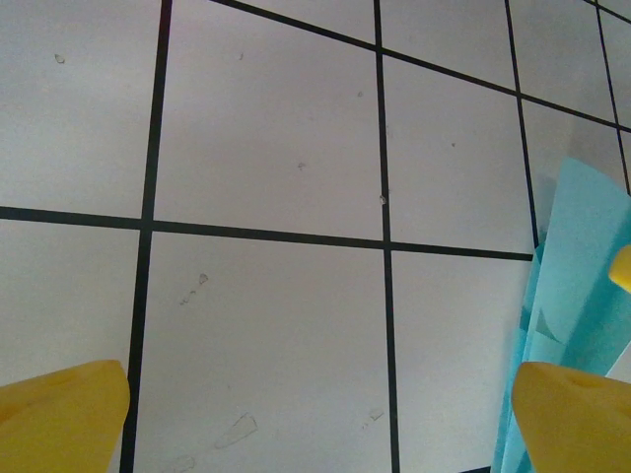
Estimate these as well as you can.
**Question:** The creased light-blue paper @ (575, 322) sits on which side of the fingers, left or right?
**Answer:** right

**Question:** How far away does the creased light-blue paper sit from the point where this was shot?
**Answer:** around 21.0 cm

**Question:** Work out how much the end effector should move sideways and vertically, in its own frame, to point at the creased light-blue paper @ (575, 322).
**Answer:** 14.0 cm right, 6.2 cm down

